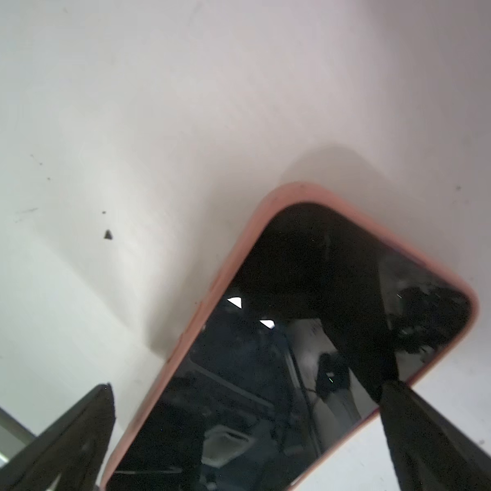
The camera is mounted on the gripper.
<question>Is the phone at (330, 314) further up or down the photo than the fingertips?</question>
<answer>The phone at (330, 314) is further up in the photo.</answer>
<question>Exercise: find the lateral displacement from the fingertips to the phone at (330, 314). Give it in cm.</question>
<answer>Probably 2.5 cm right.</answer>
